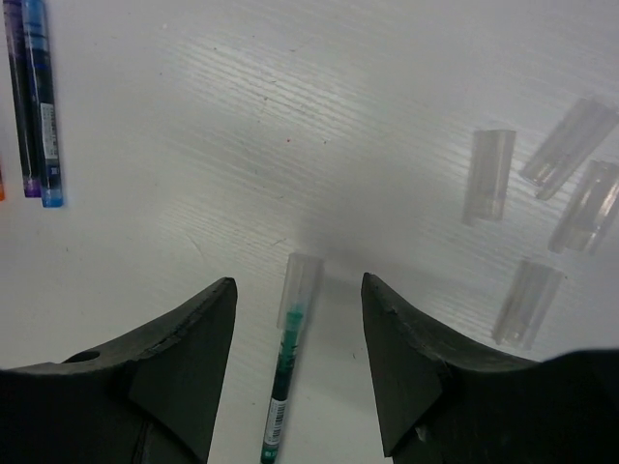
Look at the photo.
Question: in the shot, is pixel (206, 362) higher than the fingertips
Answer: Nope.

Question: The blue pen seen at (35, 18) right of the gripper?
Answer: nope

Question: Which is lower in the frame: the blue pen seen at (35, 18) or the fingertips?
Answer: In the frame, the fingertips appear lower than the blue pen seen at (35, 18).

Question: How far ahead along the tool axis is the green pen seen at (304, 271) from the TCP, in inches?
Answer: Something like 1.3 inches.

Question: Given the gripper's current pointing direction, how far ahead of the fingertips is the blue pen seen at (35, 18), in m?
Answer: Close to 0.132 meters.

